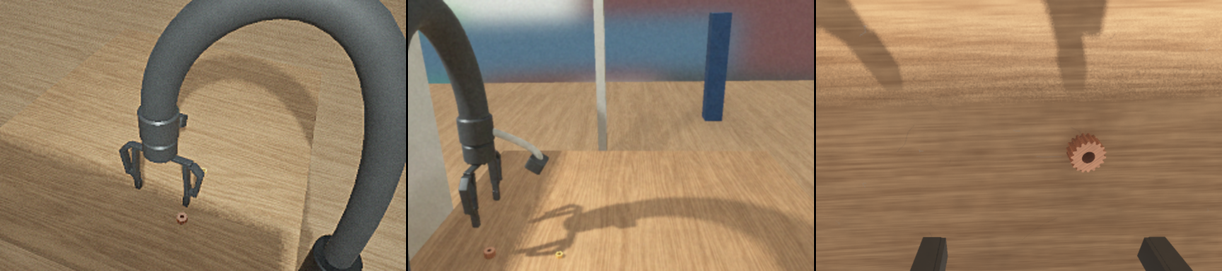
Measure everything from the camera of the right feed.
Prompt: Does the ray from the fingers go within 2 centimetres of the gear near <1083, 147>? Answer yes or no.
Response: No.

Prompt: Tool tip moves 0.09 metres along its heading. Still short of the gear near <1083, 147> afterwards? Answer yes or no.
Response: No.

